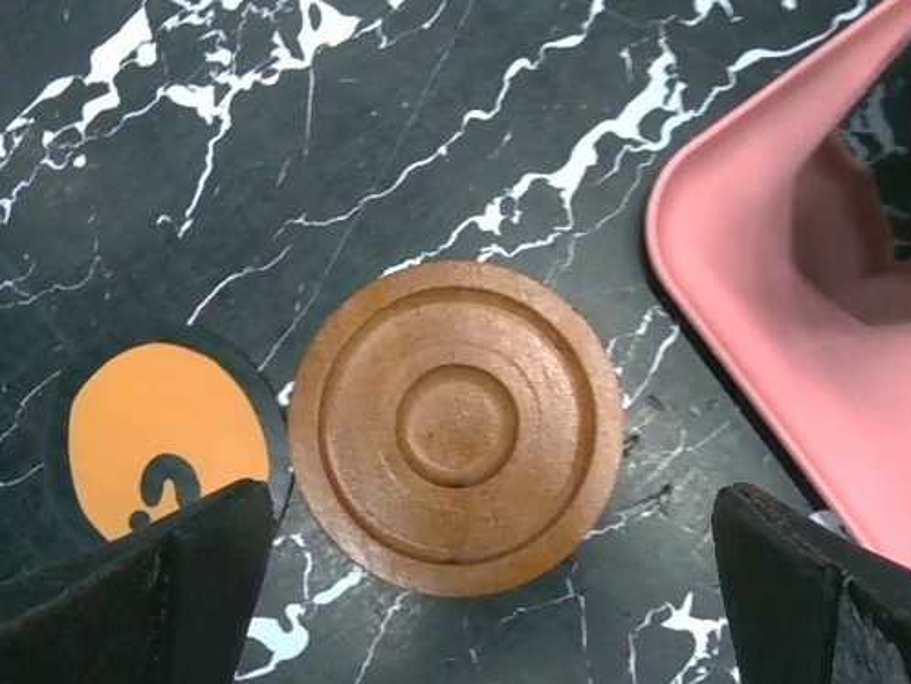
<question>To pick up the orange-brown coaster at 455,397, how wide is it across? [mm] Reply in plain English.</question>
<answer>Looks like 108 millimetres.</answer>
